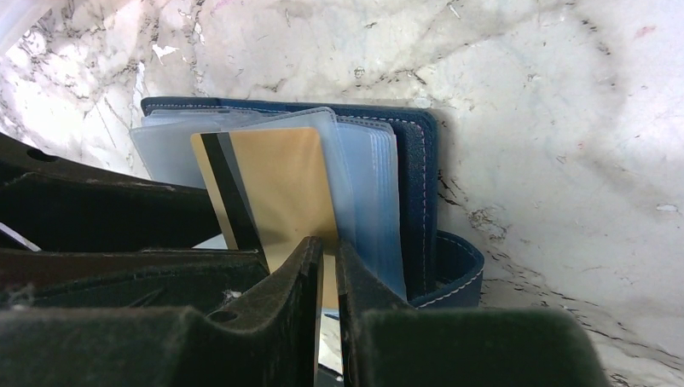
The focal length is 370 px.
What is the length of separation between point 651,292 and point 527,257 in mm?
31

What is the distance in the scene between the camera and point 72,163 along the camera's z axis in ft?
0.470

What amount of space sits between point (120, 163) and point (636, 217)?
10.96 inches

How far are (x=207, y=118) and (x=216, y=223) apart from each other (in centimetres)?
4.6

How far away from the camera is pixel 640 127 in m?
0.084

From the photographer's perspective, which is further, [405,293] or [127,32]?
[127,32]

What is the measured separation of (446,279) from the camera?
0.129 meters

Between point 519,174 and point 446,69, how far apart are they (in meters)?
0.036

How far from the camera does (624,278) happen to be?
0.325 ft

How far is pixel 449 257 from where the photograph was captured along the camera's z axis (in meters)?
0.126

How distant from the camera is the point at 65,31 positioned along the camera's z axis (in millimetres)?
218

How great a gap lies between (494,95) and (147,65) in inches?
6.60

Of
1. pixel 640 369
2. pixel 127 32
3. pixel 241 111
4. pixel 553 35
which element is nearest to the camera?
pixel 553 35

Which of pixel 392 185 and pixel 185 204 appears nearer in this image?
pixel 392 185

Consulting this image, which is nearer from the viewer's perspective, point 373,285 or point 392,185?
point 373,285

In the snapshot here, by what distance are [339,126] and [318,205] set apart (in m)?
0.034

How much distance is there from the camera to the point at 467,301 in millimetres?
113

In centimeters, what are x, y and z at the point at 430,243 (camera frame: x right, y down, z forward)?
(2.9, 1.7, 12.3)

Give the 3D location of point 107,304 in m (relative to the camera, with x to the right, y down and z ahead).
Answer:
(-0.072, 0.034, 0.112)

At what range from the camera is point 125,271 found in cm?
11.1

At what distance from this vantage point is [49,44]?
0.238 meters

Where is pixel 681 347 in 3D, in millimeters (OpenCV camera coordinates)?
(92, 42, 98)

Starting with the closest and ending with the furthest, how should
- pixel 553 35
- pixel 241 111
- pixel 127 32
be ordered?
pixel 553 35, pixel 241 111, pixel 127 32
